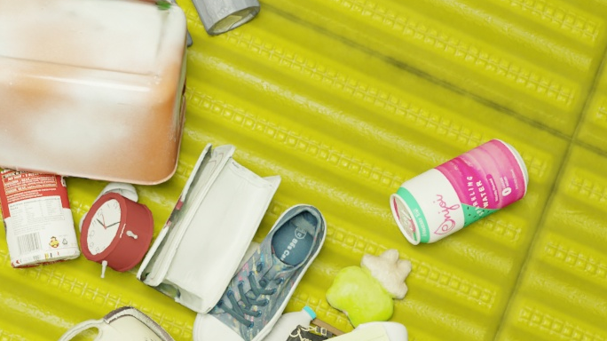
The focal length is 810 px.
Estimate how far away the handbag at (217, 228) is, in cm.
101.9
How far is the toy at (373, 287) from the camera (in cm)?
108.4
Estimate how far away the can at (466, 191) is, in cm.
107.3
